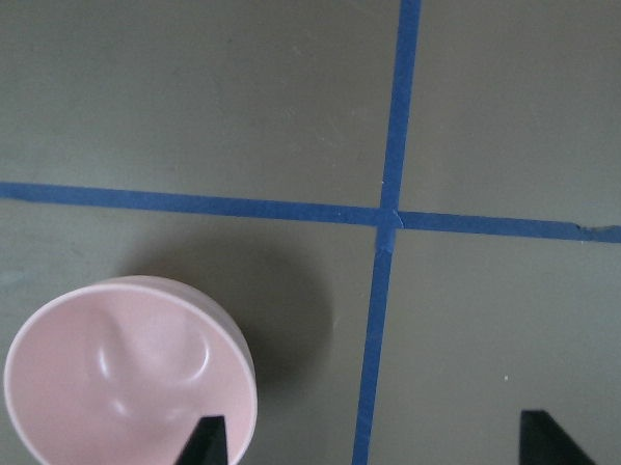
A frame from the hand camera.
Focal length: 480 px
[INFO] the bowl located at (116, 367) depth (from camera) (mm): 281
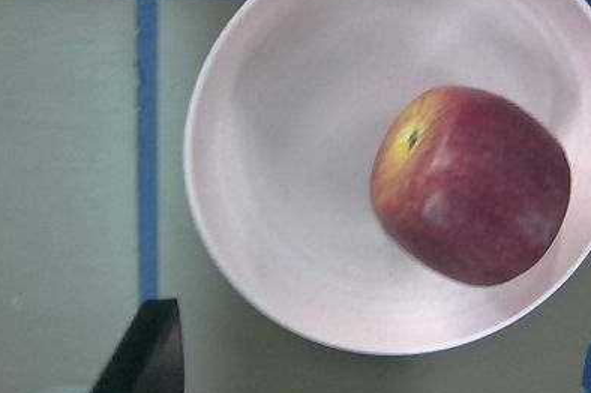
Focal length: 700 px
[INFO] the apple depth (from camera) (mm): 261
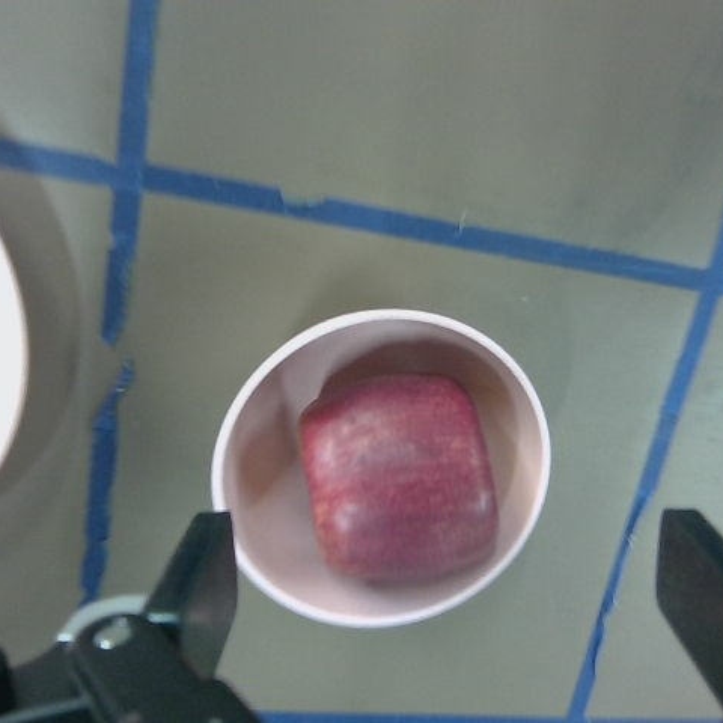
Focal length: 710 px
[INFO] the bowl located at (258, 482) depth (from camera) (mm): 262
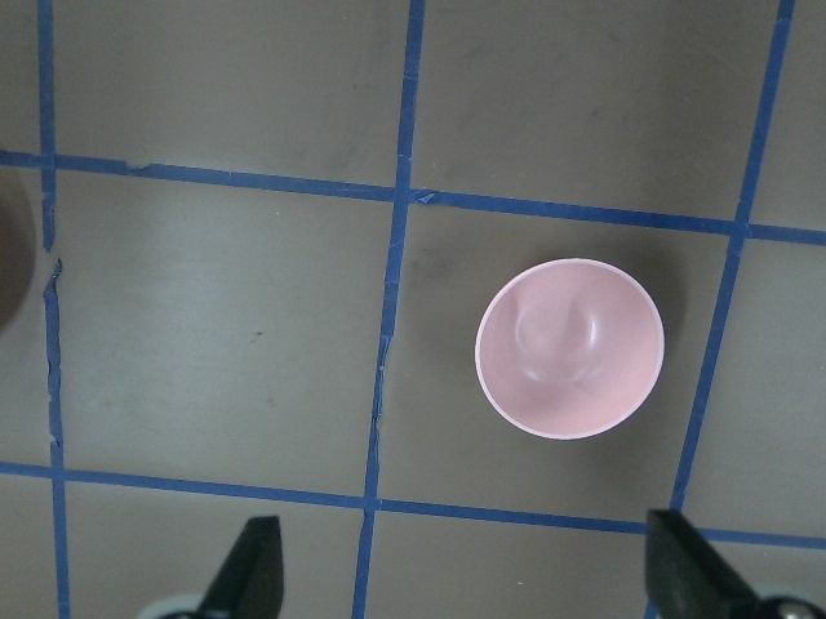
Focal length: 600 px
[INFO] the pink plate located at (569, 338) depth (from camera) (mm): 432
